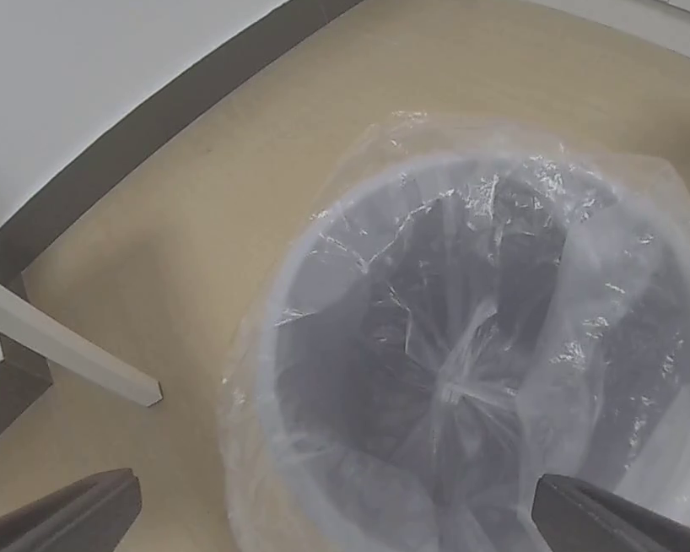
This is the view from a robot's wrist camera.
Depth comparison between pixel (x=217, y=48) and pixel (x=567, y=295): which is farther?
pixel (x=217, y=48)
how far past pixel (x=509, y=178) is pixel (x=172, y=165), depth-wise
[centimeters] Leave out the unit.
48.2
From where this photo was taken, how far away is pixel (x=108, y=2) in centimeters? Leave out the unit.
56.0
